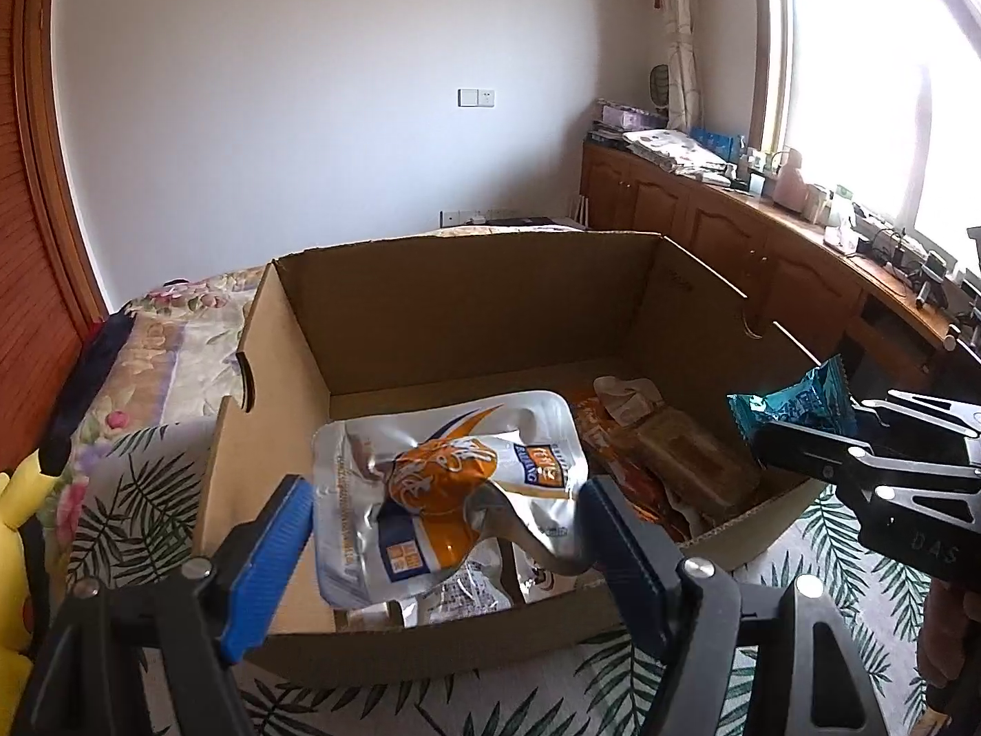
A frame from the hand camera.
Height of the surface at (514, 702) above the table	0.0 cm.
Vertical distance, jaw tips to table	11.9 cm.
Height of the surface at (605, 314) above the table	5.0 cm.
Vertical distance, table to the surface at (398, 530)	13.3 cm.
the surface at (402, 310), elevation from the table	7.1 cm.
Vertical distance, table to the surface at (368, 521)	13.2 cm.
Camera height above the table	22.9 cm.
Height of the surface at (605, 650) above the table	0.0 cm.
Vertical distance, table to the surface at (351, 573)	13.1 cm.
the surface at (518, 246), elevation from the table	11.5 cm.
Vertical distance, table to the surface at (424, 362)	2.3 cm.
